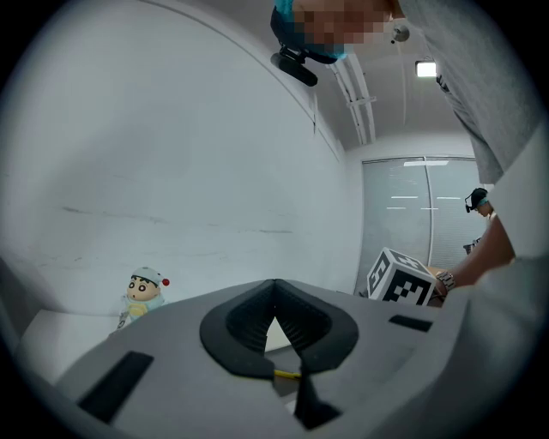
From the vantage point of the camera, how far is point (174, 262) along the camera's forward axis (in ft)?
1.144

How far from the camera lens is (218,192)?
0.463 m

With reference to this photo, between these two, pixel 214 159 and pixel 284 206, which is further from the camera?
pixel 284 206

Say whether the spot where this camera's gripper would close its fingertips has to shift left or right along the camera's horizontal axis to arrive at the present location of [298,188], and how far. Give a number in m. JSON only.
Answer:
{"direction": "right", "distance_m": 0.164}

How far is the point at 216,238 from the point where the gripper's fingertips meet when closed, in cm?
41.7

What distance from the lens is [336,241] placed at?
1.535 m

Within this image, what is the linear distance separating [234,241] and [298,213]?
0.497 meters

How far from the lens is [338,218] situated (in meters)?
1.568

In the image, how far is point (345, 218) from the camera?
184.3 cm

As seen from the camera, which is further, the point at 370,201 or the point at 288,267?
the point at 370,201

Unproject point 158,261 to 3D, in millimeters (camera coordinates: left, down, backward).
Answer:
(354, 133, -310)

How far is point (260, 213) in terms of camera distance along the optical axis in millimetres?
624

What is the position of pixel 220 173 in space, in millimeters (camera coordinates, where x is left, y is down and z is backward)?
(202, -173, -467)

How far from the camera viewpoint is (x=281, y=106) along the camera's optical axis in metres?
0.724

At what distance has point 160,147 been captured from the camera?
0.297m

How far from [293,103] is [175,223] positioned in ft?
3.791

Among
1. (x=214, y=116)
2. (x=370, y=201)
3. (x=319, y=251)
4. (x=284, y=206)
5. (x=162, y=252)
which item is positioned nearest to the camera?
(x=162, y=252)

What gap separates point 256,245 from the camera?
60.9cm

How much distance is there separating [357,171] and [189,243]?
241.2 centimetres

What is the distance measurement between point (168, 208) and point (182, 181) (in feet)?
0.325

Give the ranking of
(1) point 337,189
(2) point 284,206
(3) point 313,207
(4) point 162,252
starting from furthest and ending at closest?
(1) point 337,189 → (3) point 313,207 → (2) point 284,206 → (4) point 162,252

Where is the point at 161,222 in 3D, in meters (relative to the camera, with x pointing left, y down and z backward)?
(0.339, 0.014, -0.322)

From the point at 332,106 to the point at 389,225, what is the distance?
2.139 metres

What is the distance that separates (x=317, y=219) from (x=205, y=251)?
3.069 feet

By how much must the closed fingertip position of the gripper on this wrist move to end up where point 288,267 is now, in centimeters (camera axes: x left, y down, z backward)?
(-9.3, 27.4, -70.1)

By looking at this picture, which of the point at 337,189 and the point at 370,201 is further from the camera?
the point at 370,201

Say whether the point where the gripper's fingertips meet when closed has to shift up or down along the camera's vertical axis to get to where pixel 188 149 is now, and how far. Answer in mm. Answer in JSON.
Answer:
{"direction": "up", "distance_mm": 288}
